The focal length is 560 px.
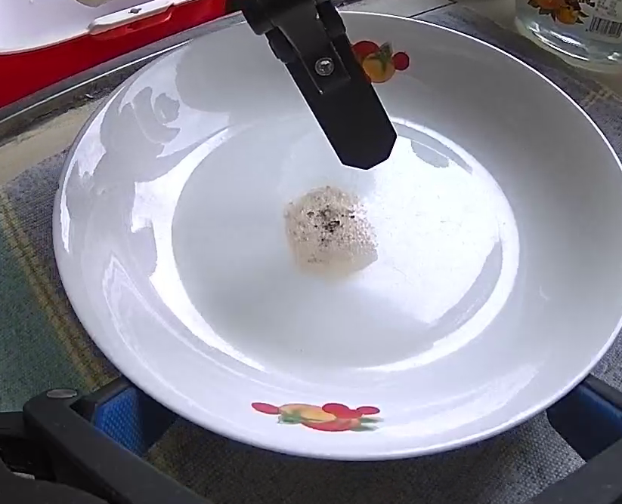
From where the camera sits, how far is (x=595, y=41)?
0.30 meters

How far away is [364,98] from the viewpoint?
14.6 centimetres

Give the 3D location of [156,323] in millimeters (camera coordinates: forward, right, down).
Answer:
(139, -39, 18)

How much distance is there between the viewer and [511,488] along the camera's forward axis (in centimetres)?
14.6

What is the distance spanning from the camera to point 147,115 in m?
0.18

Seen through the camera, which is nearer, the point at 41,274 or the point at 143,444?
the point at 143,444

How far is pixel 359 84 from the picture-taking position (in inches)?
5.61

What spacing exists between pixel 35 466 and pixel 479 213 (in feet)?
0.49

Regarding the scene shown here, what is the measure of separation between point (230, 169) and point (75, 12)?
0.36 meters

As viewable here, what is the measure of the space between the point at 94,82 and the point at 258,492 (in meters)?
0.22

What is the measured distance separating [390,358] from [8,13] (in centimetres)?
43.8

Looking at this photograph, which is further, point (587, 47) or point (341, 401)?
point (587, 47)

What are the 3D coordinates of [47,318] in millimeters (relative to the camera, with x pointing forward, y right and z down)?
(178, -90, 23)

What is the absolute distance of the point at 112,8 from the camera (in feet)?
1.50

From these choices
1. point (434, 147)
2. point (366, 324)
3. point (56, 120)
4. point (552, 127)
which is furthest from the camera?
point (56, 120)

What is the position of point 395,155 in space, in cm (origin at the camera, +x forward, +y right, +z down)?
(19.5, 3.0, -3.4)

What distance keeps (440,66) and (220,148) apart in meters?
0.09

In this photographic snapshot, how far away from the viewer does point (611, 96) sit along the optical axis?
0.959ft

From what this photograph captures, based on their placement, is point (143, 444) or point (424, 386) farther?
point (424, 386)

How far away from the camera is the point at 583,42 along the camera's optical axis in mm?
310

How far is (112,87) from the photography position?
28.0 centimetres

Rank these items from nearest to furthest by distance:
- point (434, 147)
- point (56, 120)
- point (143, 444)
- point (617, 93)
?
point (143, 444), point (434, 147), point (56, 120), point (617, 93)

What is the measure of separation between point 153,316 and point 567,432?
0.340ft
